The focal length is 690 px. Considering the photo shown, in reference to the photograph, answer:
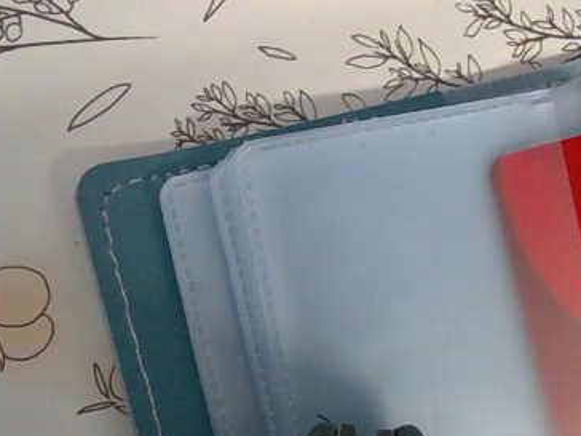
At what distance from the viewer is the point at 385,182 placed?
10.0 centimetres

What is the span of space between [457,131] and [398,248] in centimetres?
2.0

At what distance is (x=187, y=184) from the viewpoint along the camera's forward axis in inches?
3.88

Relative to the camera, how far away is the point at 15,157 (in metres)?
0.103

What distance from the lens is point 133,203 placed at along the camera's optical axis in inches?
3.96

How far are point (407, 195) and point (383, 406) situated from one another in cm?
3.1

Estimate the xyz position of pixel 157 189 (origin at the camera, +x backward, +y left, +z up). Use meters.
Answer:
(-0.100, 0.019, 0.004)

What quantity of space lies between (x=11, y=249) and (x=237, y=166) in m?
0.035

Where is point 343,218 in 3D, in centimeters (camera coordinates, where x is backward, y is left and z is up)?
(-9.9, -0.8, 0.0)

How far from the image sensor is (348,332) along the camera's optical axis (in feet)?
0.324

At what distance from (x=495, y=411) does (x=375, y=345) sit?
0.021 m

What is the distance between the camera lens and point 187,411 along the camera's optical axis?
0.324 feet

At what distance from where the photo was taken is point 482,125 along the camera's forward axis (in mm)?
102

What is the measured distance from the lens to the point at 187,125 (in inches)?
4.20
